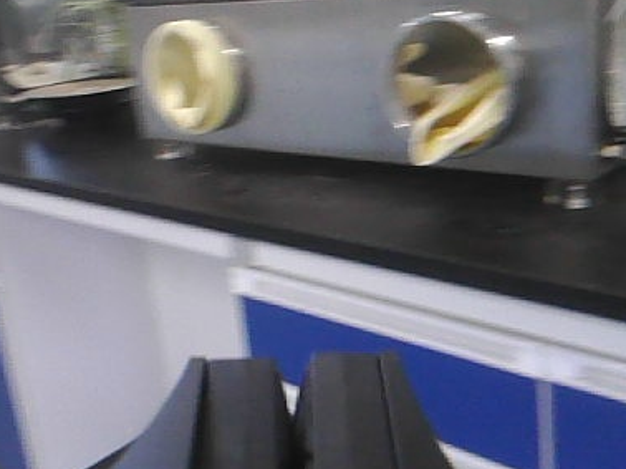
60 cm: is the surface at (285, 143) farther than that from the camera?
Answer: Yes.
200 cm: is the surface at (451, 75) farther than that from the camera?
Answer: No.
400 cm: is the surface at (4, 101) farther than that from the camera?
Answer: No.
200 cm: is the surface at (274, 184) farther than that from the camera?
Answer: No.
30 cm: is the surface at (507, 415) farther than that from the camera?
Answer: Yes.
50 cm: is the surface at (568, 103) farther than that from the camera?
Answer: Yes.
